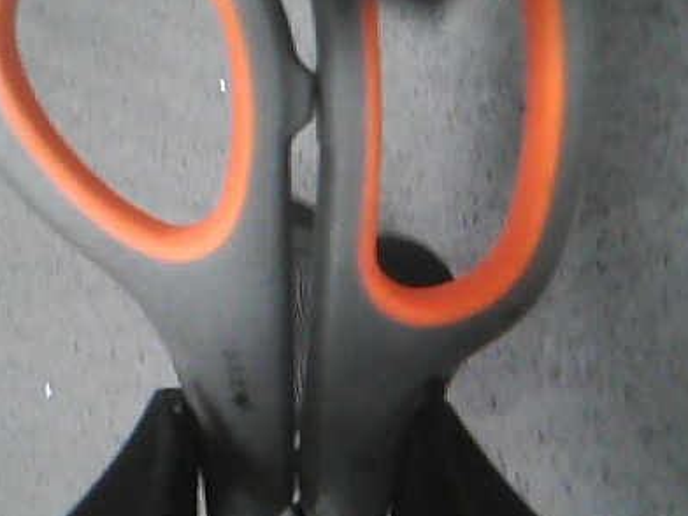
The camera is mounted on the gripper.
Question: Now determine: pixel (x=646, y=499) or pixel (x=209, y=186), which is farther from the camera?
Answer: Pixel (x=209, y=186).

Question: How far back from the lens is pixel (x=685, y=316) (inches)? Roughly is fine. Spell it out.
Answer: Thirteen inches.

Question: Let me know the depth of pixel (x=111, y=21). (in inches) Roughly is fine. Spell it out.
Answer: Twenty-one inches.

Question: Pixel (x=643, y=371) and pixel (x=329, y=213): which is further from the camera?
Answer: Pixel (x=643, y=371).

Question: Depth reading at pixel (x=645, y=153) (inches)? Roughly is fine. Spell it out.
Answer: Fourteen inches.

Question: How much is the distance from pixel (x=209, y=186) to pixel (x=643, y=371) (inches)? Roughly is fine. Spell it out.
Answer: Ten inches.

